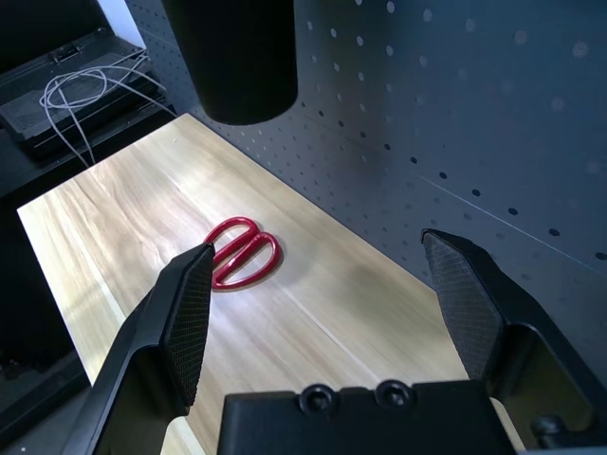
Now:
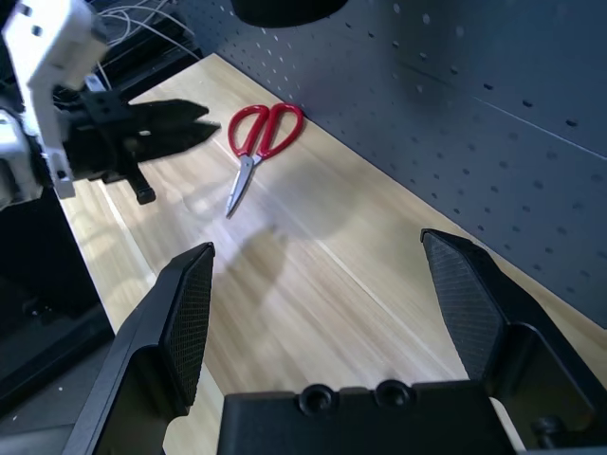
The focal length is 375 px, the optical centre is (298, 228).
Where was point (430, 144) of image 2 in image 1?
[376, 203]
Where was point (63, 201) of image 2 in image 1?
[40, 256]
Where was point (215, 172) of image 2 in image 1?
[189, 226]
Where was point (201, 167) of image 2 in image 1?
[175, 221]
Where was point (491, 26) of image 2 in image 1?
[410, 118]
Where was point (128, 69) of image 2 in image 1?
[104, 124]
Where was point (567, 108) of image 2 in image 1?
[472, 182]
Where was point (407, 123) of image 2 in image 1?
[356, 185]
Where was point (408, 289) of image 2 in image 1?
[364, 330]
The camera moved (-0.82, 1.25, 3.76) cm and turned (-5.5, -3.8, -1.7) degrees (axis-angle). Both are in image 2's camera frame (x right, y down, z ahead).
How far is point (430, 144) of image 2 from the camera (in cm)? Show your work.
Same point in image 1: (376, 203)
Lens distortion: small
With the camera's turn undone = (376, 203) rotated by (5.5, 3.8, 1.7) degrees = (405, 169)
Disparity in x = 405 - 430 = -25 px
Pixels from centre = 405 - 298 = 107 px
Depth = (focal length * move right - pixels from centre * move ahead) / disparity = (375 * (-0.82) - 107 * 3.76) / (-25) = (-307.5 - 402.32) / (-25) = -709.82 / (-25) = 28.4 cm
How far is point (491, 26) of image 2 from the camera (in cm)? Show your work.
Same point in image 1: (410, 118)
Lens distortion: small
With the camera's turn undone = (410, 118) rotated by (5.5, 3.8, 1.7) degrees = (446, 79)
Disparity in y = 79 - 26 = 53 px
Pixels from centre = 79 - 228 = -149 px
Depth = (focal length * move down - pixels from centre * move ahead) / disparity = (375 * 1.25 - (-149) * 3.76) / 53 = (468.75 - (-560.24)) / 53 = 1028.99 / 53 = 19.4 cm
